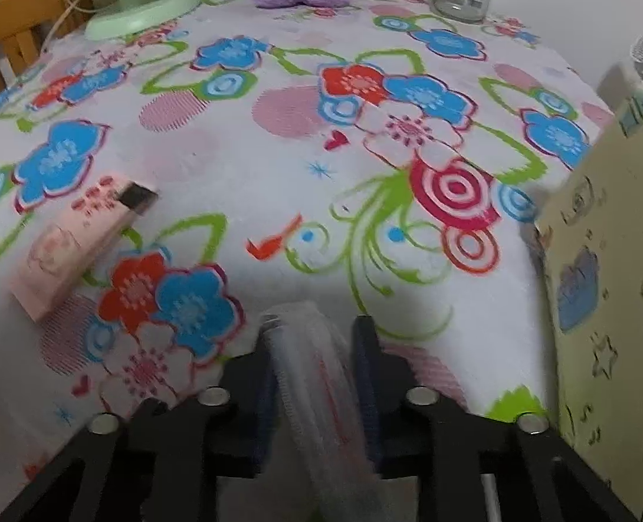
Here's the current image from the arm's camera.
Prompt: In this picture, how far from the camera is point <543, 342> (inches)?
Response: Depth: 5.2 in.

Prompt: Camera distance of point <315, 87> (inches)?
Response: That's 9.4 in.

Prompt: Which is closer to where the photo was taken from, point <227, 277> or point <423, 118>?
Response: Going with point <227, 277>.

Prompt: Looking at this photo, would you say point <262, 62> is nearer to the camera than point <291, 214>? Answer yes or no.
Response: No.

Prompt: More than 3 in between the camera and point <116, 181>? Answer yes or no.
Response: Yes.

